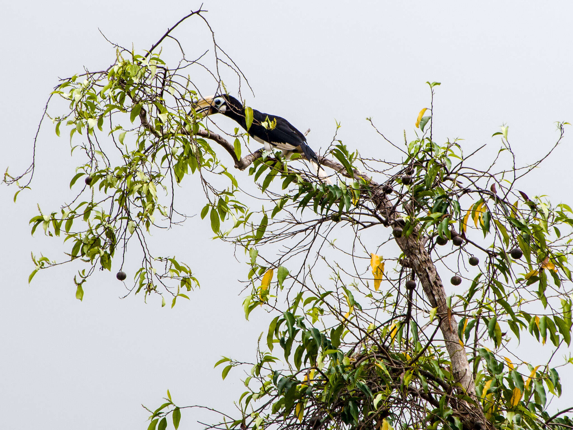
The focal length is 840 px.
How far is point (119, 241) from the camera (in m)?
3.482
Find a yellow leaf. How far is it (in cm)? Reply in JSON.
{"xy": [377, 269], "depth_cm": 338.3}
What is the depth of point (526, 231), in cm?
310.7
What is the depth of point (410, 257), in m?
3.515
